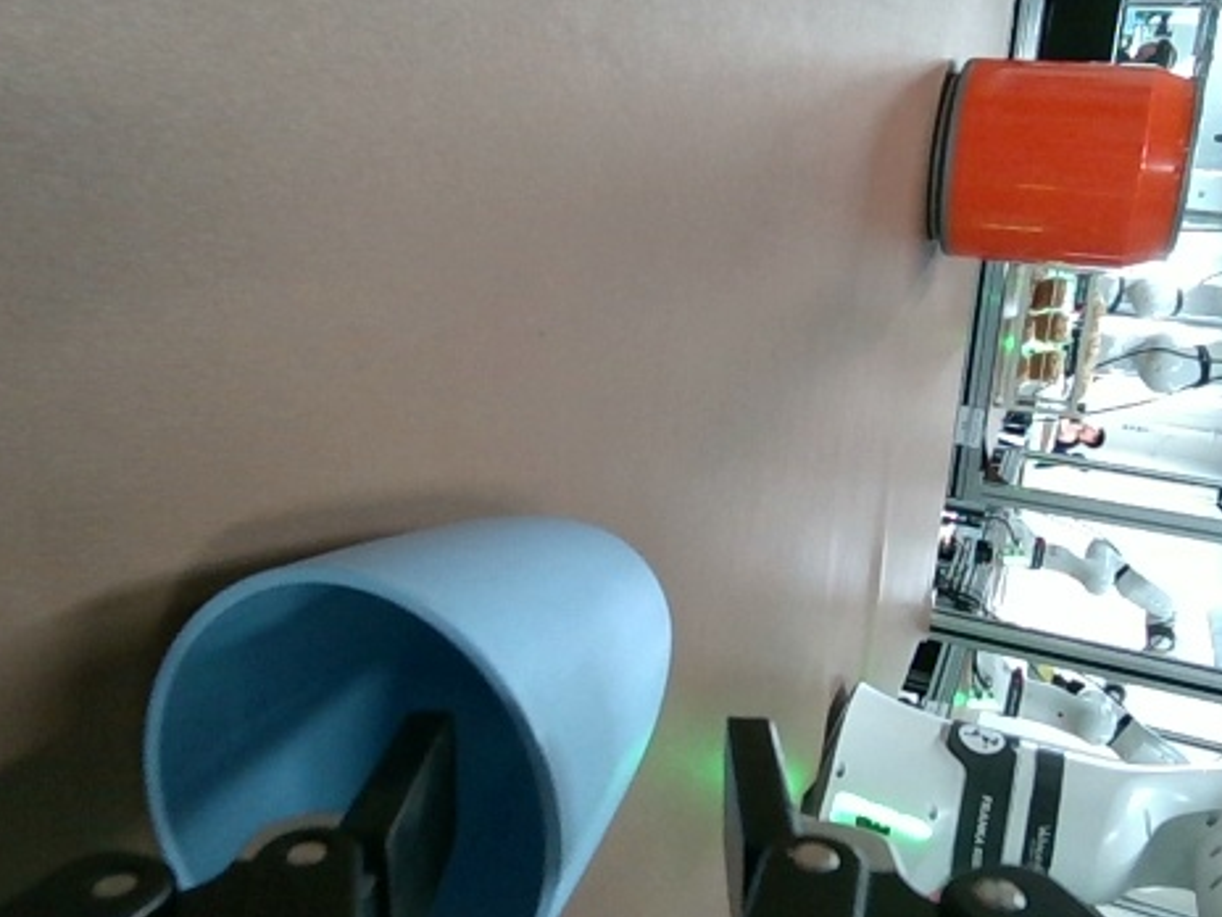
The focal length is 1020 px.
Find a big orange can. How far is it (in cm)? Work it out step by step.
Location: (1057, 159)
Endpoints: (1053, 261), (1068, 64)
Size in the image = sqrt((1068 - 1053)^2 + (261 - 64)^2) = 198 px
Physical size: about 17.0 cm
Distance = focal length * physical size / size in the image = 1020 * 17.0 / 198 = 87.6 cm
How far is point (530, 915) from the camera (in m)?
0.174
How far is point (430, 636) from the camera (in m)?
0.237
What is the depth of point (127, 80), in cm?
15.6
